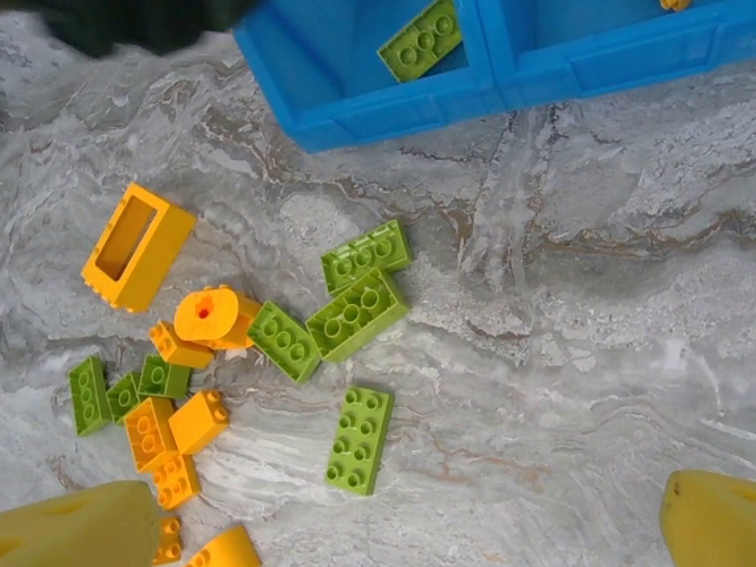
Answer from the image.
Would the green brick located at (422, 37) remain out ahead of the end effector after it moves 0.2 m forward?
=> yep
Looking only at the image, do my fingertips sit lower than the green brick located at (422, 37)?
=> yep
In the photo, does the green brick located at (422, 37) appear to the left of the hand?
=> nope
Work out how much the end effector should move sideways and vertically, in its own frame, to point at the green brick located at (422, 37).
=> right: 0.013 m; up: 0.088 m
